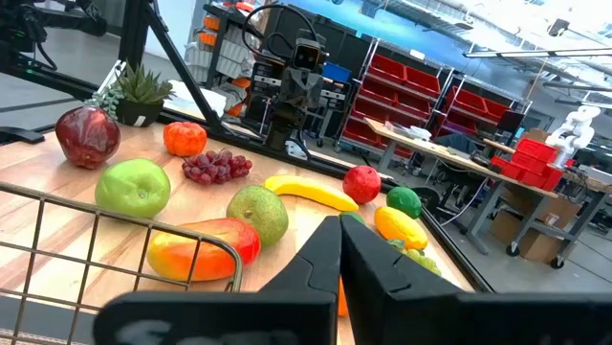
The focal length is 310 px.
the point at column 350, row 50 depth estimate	175.0 inches
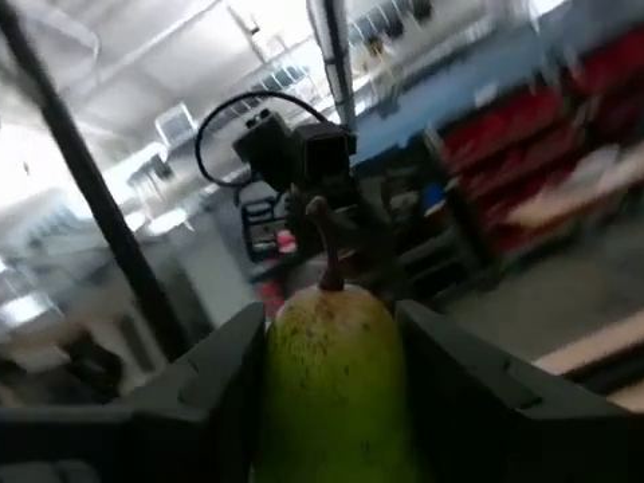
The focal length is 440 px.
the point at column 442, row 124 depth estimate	178.9 inches
